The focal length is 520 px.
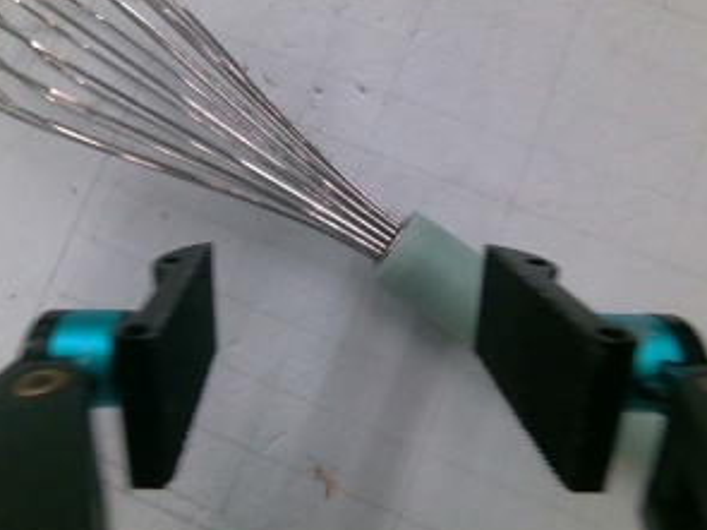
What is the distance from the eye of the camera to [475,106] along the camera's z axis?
16.9 centimetres

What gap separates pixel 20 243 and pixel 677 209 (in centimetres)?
20.5

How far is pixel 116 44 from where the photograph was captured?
165mm

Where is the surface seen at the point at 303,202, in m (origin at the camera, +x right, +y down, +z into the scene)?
(-0.016, -0.019, 0.162)

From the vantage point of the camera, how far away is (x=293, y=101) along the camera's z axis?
166mm

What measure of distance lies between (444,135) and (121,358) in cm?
12.8

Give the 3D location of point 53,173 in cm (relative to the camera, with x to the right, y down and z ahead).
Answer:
(-9.7, -3.0, 15.9)

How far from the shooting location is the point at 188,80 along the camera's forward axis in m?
0.165

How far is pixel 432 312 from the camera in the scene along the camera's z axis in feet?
0.505

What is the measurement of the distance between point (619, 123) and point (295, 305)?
0.115 metres

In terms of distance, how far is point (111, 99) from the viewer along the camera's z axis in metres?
0.163

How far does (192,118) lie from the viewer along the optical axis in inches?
6.44

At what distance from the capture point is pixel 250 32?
0.551 ft

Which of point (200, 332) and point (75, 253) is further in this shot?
point (75, 253)

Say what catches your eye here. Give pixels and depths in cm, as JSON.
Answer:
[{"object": "whisk", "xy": [185, 104], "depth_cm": 16.4}]

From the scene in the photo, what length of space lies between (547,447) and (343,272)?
87 mm

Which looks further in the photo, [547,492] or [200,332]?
[547,492]
